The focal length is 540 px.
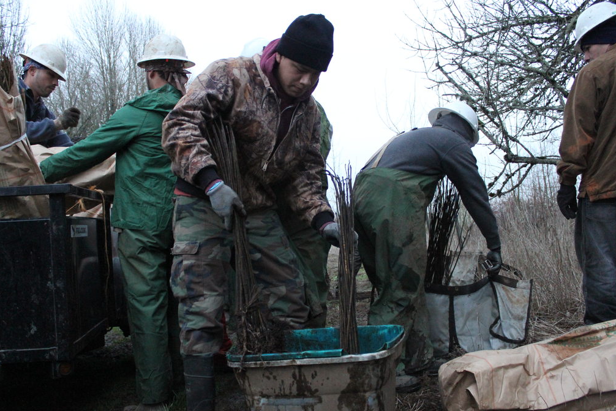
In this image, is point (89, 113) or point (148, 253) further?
point (89, 113)

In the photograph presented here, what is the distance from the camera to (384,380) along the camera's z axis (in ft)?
6.71

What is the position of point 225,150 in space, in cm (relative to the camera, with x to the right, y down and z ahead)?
(-37, -25, 244)

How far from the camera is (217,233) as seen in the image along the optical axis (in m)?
2.51

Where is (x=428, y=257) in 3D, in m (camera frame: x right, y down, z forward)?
(0.78, 0.34, 3.50)

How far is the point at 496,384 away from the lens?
7.07ft

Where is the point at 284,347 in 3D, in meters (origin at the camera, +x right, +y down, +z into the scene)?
(-0.11, 0.64, 2.41)

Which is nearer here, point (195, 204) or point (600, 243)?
point (195, 204)

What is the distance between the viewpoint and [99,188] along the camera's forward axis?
3281 millimetres

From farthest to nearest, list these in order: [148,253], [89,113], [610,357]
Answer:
[89,113] > [148,253] > [610,357]

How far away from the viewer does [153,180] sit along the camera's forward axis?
288 cm

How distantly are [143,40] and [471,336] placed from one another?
967 inches

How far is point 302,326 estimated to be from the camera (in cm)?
283

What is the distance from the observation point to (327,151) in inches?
150

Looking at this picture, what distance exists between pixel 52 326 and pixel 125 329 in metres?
1.32

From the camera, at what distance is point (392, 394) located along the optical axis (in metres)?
2.15

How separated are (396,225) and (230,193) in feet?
3.61

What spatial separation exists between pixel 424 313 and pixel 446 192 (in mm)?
864

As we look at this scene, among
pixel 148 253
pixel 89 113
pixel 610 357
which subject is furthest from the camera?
pixel 89 113

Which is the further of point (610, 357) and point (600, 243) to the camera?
point (600, 243)

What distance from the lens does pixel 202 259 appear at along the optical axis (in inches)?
95.6

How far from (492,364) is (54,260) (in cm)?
193

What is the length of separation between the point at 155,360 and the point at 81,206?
39.9 inches
